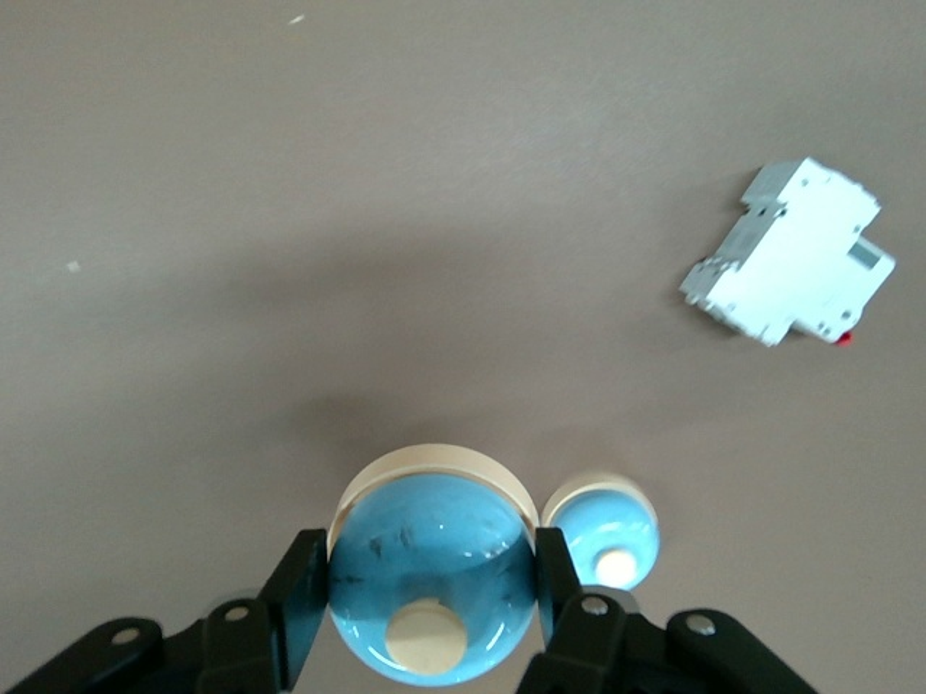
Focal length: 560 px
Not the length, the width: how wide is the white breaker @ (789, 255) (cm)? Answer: 6.9 centimeters
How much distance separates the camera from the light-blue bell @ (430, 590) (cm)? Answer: 13.0 centimeters
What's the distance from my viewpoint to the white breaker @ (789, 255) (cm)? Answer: 25.0 centimeters
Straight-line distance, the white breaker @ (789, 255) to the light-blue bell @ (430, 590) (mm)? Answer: 218 millimeters
